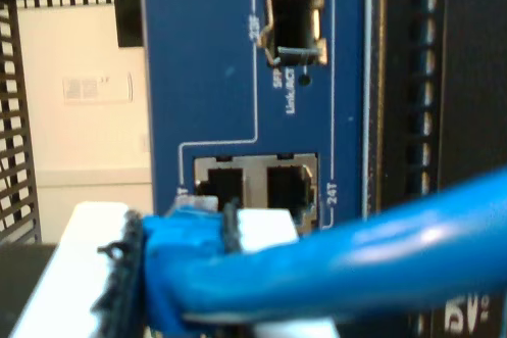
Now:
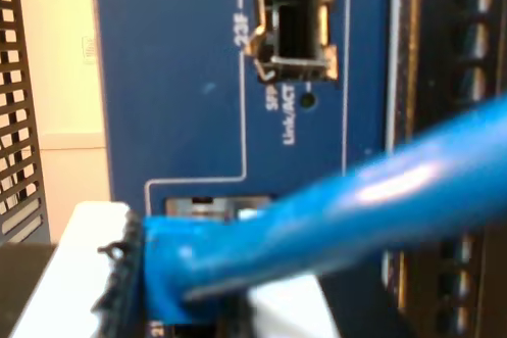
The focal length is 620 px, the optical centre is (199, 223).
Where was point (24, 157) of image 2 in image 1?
[20, 180]
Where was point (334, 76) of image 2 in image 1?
[324, 61]
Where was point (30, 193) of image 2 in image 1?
[24, 215]
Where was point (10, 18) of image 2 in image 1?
[9, 51]
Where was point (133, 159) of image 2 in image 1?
[170, 127]
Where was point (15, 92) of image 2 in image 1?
[13, 119]
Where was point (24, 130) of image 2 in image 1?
[20, 154]
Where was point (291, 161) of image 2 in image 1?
[292, 127]
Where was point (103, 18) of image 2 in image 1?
[150, 18]
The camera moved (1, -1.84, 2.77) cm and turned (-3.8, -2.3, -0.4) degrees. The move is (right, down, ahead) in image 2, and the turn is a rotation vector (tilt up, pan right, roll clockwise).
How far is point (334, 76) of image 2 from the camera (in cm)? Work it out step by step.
Same point in image 1: (324, 61)
Lens distortion: small
With the camera's turn undone = (324, 61) rotated by (3.8, 2.3, 0.4) degrees = (354, 16)
Disparity in y = 16 - 76 = -60 px
Pixels from centre = 16 - 223 = -207 px
Depth = (focal length × move down - pixels from centre × move ahead) / disparity = (620 × (-1.84) - (-207) × 2.77) / (-60) = (-1140.8 - (-573.39)) / (-60) = -567.41 / (-60) = 9.5 cm
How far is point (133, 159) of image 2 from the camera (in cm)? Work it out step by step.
Same point in image 1: (170, 127)
Lens distortion: small
With the camera's turn undone = (170, 127) rotated by (3.8, 2.3, 0.4) degrees = (196, 84)
Disparity in y = 84 - 159 = -75 px
Pixels from centre = 84 - 223 = -139 px
Depth = (focal length × move down - pixels from centre × move ahead) / disparity = (620 × (-1.84) - (-139) × 2.77) / (-75) = (-1140.8 - (-385.03)) / (-75) = -755.77 / (-75) = 10.1 cm
